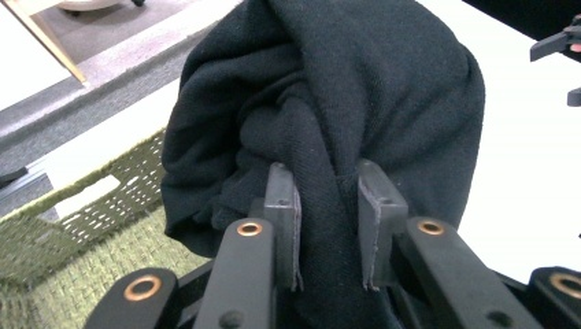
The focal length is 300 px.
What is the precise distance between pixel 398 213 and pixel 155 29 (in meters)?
1.68

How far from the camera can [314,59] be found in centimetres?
9.4

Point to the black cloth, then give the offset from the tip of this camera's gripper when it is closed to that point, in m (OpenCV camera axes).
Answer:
[356,96], offset (0.012, -0.029, -0.018)

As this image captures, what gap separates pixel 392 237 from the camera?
7.7 cm

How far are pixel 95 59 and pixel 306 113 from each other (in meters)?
1.62

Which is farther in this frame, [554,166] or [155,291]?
[554,166]

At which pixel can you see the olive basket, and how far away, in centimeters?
(82, 261), 37.1 centimeters

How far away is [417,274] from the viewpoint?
0.06 m

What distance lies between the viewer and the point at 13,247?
308 millimetres

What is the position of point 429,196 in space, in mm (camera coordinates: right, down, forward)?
(54, 12, 115)

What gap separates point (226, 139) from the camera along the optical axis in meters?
0.15

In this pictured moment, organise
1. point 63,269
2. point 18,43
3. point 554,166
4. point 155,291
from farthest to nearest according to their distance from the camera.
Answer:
point 18,43 > point 554,166 > point 63,269 > point 155,291

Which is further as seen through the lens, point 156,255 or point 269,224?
point 156,255

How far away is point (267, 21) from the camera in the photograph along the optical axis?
105mm

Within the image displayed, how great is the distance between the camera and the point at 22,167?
3.502 ft

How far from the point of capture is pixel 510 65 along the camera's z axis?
0.52 metres

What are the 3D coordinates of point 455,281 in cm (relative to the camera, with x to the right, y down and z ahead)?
(3.0, 2.2, 5.4)

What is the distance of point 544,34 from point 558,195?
374 mm

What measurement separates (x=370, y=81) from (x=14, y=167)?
1.44 metres
